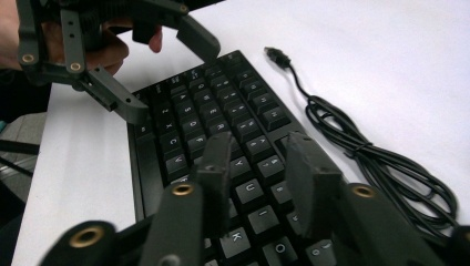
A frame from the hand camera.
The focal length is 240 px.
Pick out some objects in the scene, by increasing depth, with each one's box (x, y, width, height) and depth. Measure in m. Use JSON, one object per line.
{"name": "coiled black USB cable", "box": [265, 48, 193, 194], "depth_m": 0.138}
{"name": "black keyboard", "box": [127, 51, 209, 215], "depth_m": 0.207}

